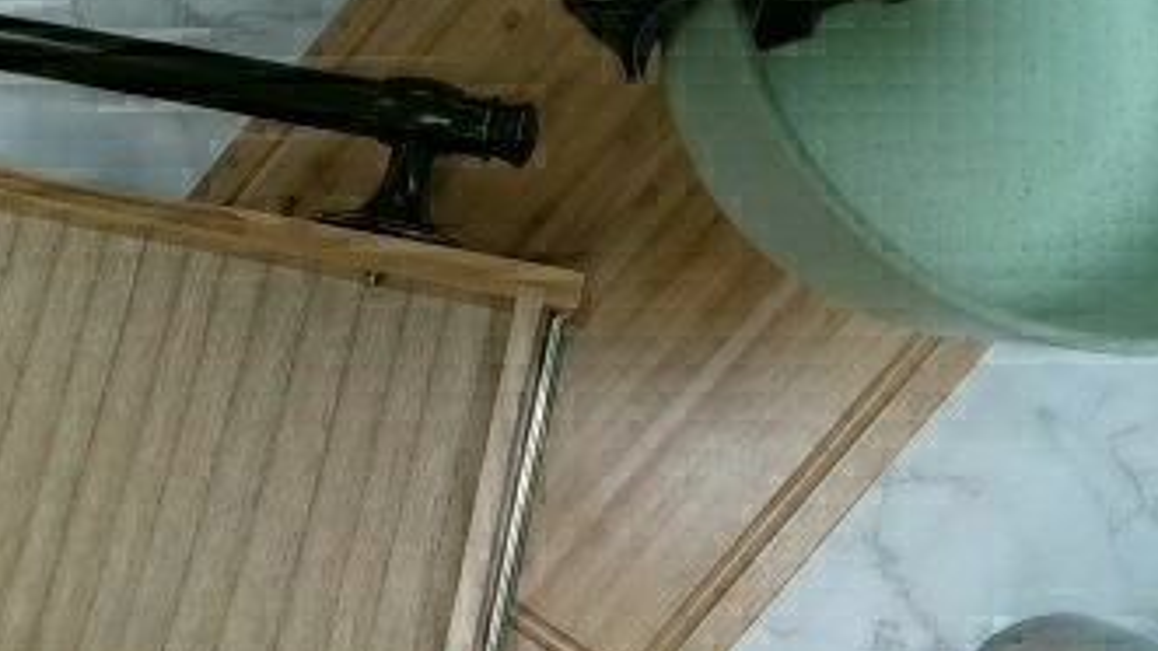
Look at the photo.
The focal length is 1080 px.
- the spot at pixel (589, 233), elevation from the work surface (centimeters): 2
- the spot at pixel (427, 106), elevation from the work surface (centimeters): 9
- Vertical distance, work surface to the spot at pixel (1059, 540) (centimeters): 0
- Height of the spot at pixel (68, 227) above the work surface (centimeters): 3
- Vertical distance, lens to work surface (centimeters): 47
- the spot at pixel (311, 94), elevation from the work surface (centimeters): 9
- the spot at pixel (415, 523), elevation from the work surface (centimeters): 3
